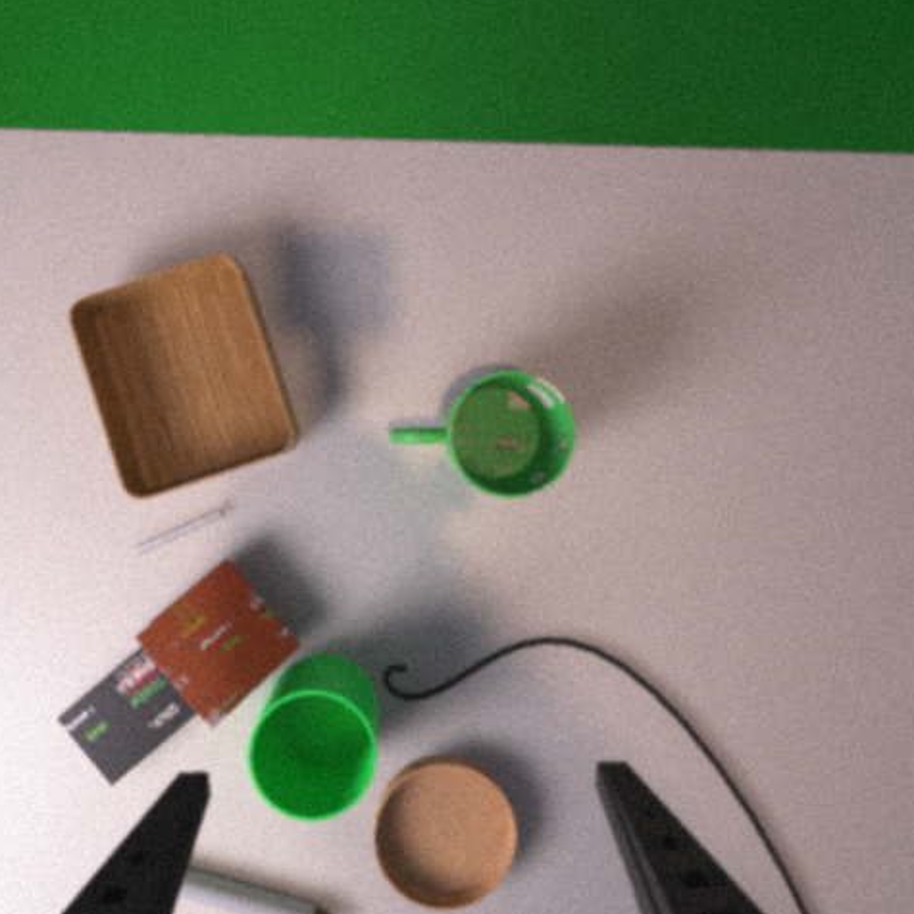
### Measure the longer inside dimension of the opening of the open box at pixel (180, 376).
13.2 cm

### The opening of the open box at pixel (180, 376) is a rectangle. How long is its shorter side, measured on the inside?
11.0 cm

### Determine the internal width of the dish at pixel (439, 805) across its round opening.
9.2 cm

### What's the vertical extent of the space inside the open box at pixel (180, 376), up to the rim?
3.4 cm

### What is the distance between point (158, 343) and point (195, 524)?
12.7 cm

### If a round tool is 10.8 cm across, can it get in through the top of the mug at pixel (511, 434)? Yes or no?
no

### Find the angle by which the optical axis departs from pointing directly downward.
6°

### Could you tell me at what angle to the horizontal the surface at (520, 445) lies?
0°

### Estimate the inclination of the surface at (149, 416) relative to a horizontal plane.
0°

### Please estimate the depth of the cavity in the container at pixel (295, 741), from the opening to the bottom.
5.6 cm

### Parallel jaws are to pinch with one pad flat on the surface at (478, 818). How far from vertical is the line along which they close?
0°

